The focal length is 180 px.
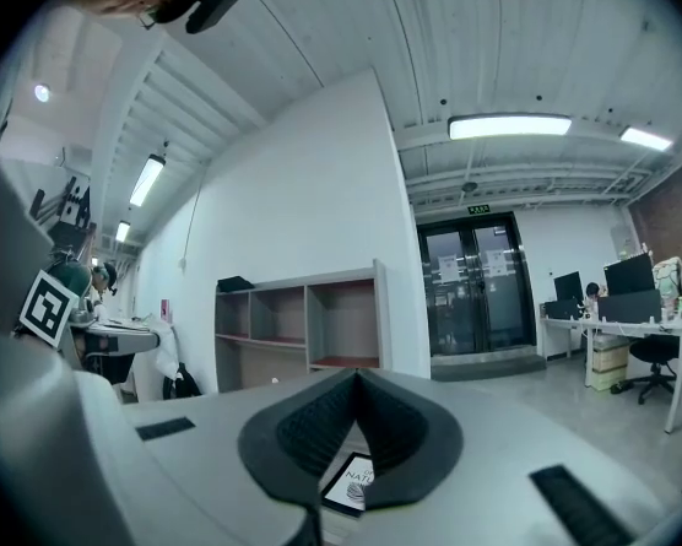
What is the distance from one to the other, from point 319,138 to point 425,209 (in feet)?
7.516

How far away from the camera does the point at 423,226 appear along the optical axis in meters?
3.067

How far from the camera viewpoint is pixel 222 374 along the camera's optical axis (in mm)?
827

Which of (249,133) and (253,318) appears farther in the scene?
(249,133)

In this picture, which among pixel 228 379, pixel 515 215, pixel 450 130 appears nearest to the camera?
pixel 228 379

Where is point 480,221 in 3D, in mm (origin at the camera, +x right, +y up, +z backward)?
(2424, 919, -2629)

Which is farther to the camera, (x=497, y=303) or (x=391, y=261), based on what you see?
(x=497, y=303)

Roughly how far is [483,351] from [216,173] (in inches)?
167.27

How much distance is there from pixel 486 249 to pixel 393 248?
2938 millimetres

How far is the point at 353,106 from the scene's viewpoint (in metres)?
0.888

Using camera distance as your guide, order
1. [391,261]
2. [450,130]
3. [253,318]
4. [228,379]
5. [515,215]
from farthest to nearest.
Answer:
[515,215] → [450,130] → [228,379] → [253,318] → [391,261]

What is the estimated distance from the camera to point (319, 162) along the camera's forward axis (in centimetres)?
89.8

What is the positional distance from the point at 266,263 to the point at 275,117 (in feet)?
4.275

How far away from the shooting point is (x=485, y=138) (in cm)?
133.0

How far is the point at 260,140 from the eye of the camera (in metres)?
1.236

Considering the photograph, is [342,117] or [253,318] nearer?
[253,318]

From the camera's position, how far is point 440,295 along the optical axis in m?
2.788

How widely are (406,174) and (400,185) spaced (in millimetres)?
1722

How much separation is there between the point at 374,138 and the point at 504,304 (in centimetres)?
313.7

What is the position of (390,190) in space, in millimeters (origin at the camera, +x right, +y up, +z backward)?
(202, 343, -705)

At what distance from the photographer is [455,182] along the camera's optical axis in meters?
1.906

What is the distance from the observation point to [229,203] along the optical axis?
1223mm

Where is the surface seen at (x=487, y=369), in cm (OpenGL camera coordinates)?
(217.5, -148.2, -206.5)
